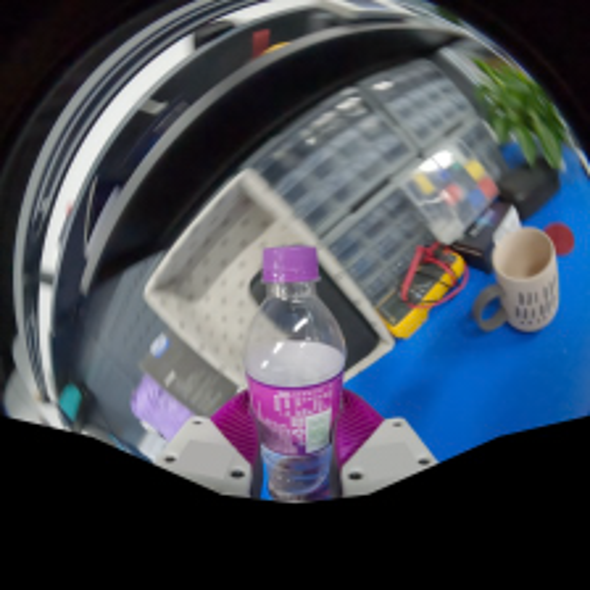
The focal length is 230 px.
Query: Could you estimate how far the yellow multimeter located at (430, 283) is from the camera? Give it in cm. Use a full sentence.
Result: The depth of the yellow multimeter located at (430, 283) is 32.2 centimetres.
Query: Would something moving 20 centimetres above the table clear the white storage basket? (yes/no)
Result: no
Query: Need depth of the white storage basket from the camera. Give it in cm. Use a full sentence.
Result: The white storage basket lies at roughly 38.9 centimetres from the camera.
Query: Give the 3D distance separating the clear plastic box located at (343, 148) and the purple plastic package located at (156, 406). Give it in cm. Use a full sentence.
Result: Taking depth into account, the clear plastic box located at (343, 148) and the purple plastic package located at (156, 406) are 66.6 centimetres apart.
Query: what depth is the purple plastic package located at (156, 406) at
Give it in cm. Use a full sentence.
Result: The depth of the purple plastic package located at (156, 406) is 42.5 centimetres.
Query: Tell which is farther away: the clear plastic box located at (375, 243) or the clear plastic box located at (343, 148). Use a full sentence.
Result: Between the clear plastic box located at (343, 148) and the clear plastic box located at (375, 243), the one that lies farther from the camera is the clear plastic box located at (375, 243).
